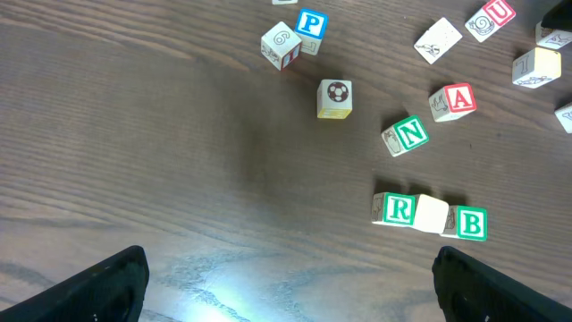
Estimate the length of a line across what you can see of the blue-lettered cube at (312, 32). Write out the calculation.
Actual size ≈ 3.0 cm
Edges: (295, 27), (323, 36)
Size in pixels = √((323 - 295)² + (36 - 27)²) = 29 px
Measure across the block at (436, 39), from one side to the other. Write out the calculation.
Actual size ≈ 2.9 cm
Edges: (428, 30), (446, 50)
Size in pixels = √((446 - 428)² + (50 - 30)²) = 27 px
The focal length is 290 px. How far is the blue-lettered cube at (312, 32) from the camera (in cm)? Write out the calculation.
Depth = focal length × actual size / size in pixels = 290 × 3.0 / 29 = 30.0 cm
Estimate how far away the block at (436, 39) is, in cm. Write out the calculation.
Depth = focal length × actual size / size in pixels = 290 × 2.9 / 27 = 31.1 cm
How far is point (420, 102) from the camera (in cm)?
32.3
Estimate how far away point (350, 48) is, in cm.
32.8
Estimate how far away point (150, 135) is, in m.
0.291
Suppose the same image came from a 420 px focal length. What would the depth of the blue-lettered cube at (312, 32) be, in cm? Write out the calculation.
Depth = focal length × actual size / size in pixels = 420 × 3.0 / 29 = 43.4 cm
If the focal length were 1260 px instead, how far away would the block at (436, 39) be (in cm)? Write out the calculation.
Depth = focal length × actual size / size in pixels = 1260 × 2.9 / 27 = 135.3 cm
